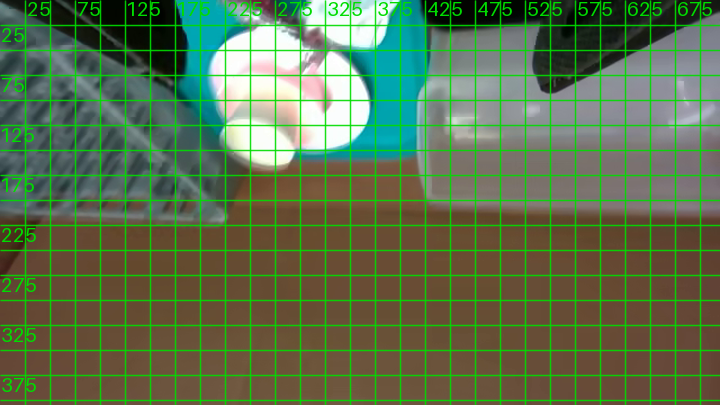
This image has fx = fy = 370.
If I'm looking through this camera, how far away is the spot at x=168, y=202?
24.3in
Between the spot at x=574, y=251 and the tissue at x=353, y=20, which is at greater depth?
the spot at x=574, y=251
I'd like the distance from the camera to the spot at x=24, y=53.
16.8in
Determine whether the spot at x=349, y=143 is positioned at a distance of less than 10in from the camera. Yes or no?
no
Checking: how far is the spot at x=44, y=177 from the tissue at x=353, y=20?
27.2in
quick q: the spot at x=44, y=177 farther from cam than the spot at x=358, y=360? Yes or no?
yes
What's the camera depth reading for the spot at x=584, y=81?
14.6in
